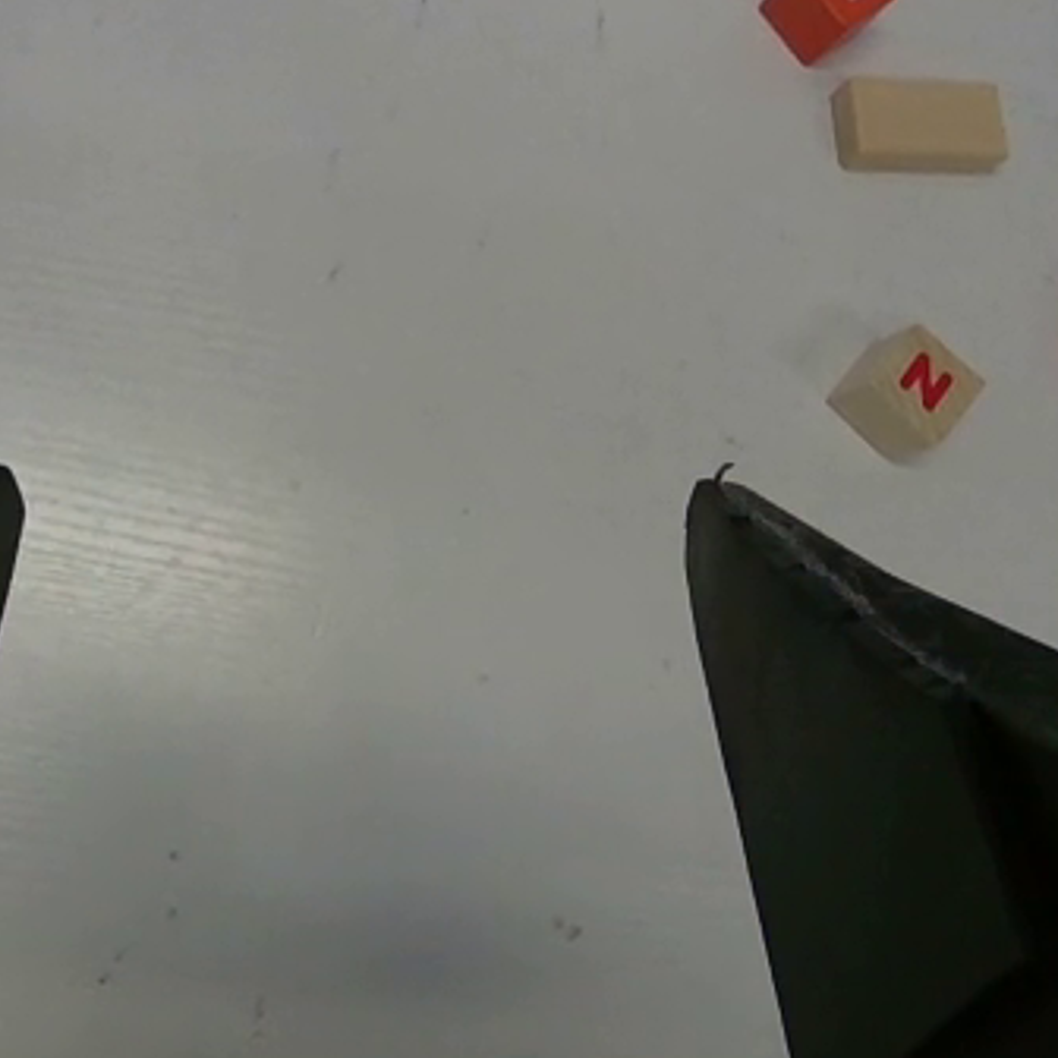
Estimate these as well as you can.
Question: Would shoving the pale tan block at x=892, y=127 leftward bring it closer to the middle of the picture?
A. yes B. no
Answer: A

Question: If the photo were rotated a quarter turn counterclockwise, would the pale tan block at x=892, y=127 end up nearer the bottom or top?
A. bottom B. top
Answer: B

